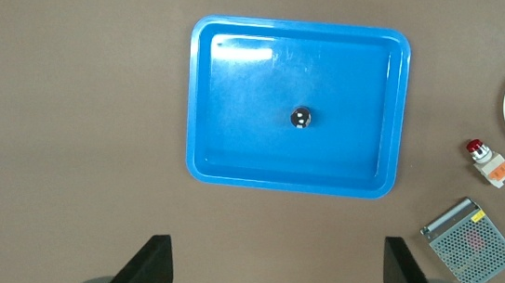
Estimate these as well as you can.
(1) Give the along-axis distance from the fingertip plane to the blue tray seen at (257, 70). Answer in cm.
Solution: 42.5 cm or so.
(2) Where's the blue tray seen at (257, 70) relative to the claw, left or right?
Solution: Left, that's it.
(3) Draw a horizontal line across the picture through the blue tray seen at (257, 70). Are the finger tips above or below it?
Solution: The finger tips appear below the blue tray seen at (257, 70) in the picture.
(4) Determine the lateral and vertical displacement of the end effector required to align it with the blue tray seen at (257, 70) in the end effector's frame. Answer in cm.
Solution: Shift 6.0 cm to the left and 10.7 cm up.
